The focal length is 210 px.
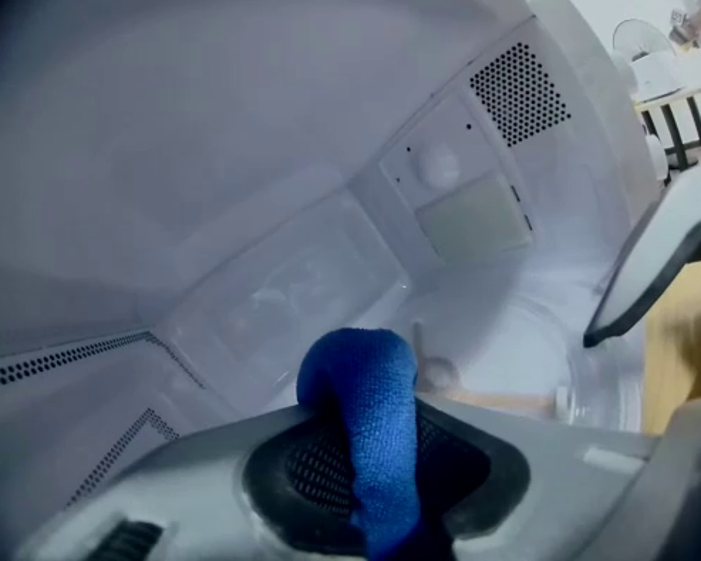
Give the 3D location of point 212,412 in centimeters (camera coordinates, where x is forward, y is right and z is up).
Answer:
(18.5, -14.6, -13.1)

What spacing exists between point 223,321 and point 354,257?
178 millimetres

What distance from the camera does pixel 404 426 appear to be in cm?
6.5

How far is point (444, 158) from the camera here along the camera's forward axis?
0.16 meters

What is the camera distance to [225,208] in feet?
0.54

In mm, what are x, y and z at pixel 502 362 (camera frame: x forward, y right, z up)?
(109, 94, -52)

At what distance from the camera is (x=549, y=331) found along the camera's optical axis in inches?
3.90

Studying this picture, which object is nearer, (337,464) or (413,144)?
(337,464)

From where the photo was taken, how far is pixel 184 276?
0.592ft

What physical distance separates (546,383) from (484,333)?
6.5 centimetres

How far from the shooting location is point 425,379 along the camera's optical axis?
0.14m

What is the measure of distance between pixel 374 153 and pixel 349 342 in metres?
0.21

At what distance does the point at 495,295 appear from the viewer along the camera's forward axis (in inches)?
6.42

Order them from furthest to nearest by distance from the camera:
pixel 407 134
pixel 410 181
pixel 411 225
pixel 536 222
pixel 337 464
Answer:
pixel 411 225, pixel 410 181, pixel 407 134, pixel 536 222, pixel 337 464

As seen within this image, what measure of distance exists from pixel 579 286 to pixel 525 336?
6.2 centimetres

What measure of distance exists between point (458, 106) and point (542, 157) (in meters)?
0.07

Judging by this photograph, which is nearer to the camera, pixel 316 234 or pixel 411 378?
pixel 411 378

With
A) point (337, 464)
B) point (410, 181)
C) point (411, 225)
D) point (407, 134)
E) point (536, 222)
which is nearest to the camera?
point (337, 464)

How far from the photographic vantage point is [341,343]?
0.253 ft

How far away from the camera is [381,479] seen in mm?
60

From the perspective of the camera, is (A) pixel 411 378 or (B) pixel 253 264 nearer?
(A) pixel 411 378

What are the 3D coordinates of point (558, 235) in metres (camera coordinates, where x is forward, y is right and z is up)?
(0.117, 0.155, 0.037)

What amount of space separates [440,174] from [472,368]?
0.16 metres
